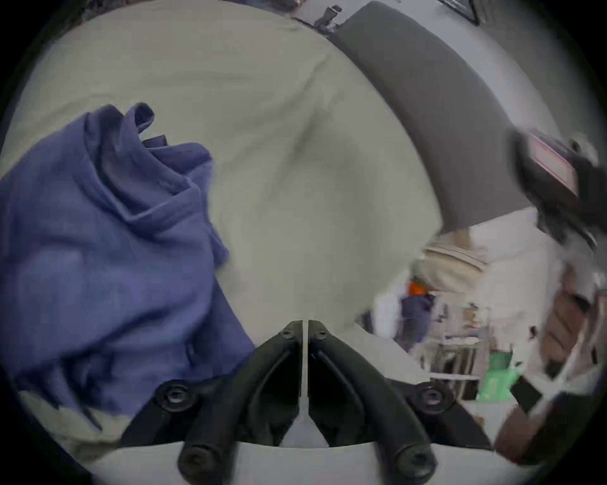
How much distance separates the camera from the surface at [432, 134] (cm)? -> Around 54.2 centimeters.
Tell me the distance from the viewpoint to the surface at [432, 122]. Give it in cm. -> About 52.0 centimeters.
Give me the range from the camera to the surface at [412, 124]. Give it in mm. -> Looks like 588 millimeters.
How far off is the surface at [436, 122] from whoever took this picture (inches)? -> Somewhere near 19.9 inches.
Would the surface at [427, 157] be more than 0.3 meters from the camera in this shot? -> yes
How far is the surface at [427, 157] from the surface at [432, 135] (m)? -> approx 0.100 meters
